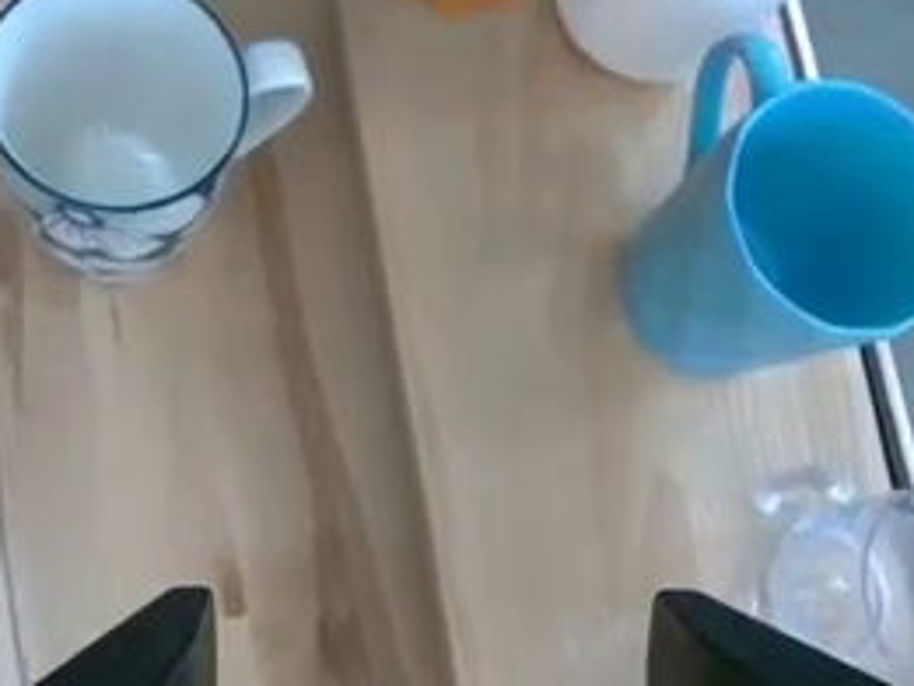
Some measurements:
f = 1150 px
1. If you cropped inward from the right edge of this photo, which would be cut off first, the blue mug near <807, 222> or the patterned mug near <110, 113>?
The blue mug.
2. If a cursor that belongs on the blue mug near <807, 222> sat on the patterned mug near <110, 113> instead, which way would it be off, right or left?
Left.
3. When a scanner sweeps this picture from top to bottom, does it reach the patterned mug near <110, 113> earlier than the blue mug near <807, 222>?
Yes.
